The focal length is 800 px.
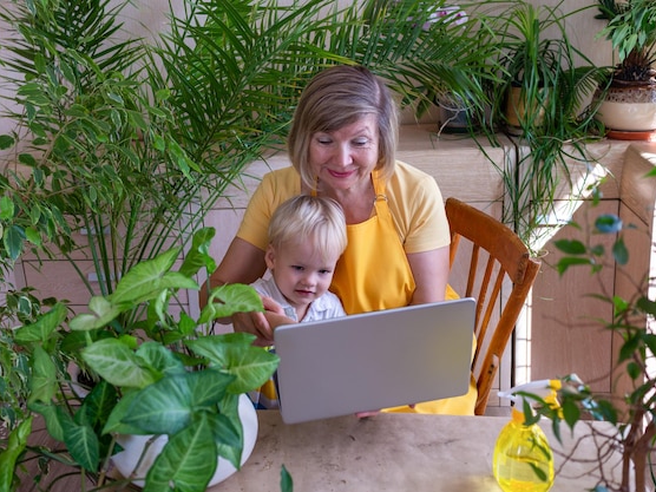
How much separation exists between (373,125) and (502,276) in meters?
0.47

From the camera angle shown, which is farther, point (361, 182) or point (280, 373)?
point (361, 182)

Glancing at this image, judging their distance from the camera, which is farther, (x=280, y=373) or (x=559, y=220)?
(x=559, y=220)

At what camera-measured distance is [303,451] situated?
1284 mm

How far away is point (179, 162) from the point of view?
5.30 feet

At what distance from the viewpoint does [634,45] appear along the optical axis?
8.09ft

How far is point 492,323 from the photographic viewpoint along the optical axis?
109 inches

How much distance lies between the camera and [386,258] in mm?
1932

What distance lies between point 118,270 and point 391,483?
1.78m

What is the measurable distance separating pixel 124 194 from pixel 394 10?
3.33 feet

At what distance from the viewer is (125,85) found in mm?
1635

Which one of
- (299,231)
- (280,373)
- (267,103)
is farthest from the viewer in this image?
(267,103)

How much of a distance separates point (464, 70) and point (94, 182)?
125cm

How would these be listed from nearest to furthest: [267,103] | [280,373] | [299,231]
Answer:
[280,373]
[299,231]
[267,103]

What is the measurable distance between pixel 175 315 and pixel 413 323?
72.6 inches

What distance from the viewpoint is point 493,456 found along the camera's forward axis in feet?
4.01

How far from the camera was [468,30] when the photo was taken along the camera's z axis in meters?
2.54

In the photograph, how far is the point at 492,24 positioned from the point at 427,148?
50 centimetres

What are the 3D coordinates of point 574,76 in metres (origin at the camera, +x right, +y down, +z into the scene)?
(0.81, -0.56, 2.67)

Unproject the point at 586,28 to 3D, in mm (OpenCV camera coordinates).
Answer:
(932, -782, 2905)

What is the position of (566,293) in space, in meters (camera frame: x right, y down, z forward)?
(0.84, 0.17, 2.82)

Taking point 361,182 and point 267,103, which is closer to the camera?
point 361,182

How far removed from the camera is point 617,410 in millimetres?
739
